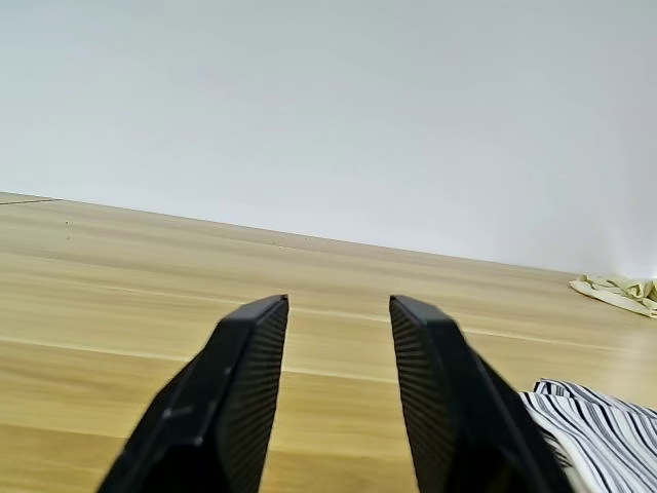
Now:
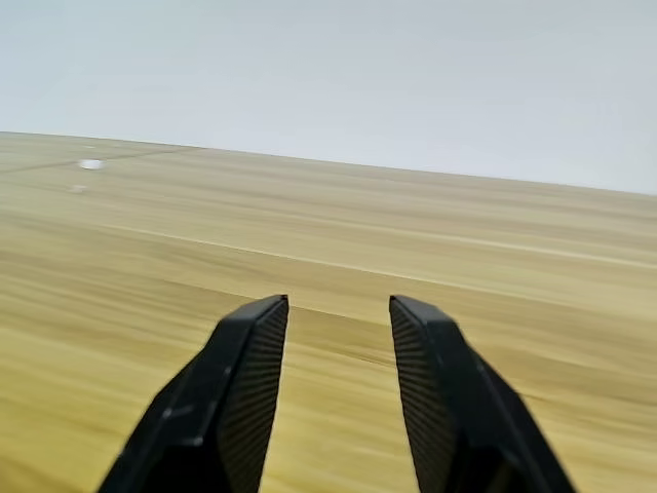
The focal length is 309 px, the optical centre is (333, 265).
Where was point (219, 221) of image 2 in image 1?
[67, 310]
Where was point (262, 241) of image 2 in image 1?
[127, 339]
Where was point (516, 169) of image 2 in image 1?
[399, 243]
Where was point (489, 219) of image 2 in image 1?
[381, 294]
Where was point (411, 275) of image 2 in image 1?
[311, 371]
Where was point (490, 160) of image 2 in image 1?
[377, 234]
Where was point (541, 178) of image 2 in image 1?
[418, 251]
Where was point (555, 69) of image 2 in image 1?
[423, 164]
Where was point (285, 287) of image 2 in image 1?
hidden
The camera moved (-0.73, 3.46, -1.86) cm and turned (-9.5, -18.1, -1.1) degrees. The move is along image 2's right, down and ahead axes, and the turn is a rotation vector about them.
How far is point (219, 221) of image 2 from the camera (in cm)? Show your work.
Same point in image 1: (67, 310)
Lens distortion: small
Without the rotation = (67, 310) rotated by (9.5, 18.1, 1.1) degrees = (205, 251)
Parallax in y = 251 − 221 = 30 px
Pixels from centre = 251 − 265 = -14 px
Depth = (focal length × move down − pixels from centre × move ahead) ÷ parallax = (309 × 3.46 − (-14) × (-1.86)) ÷ 30 = (1069.14 − 26.04) ÷ 30 = 1043.1 ÷ 30 = 34.8 cm
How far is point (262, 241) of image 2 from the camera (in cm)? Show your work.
Same point in image 1: (127, 339)
Lens distortion: small
Without the rotation = (127, 339) rotated by (9.5, 18.1, 1.1) degrees = (249, 277)
Parallax in y = 277 − 241 = 36 px
Pixels from centre = 277 − 265 = 12 px
Depth = (focal length × move down − pixels from centre × move ahead) ÷ parallax = (309 × 3.46 − 12 × (-1.86)) ÷ 36 = (1069.14 − (-22.32)) ÷ 36 = 1091.46 ÷ 36 = 30.3 cm
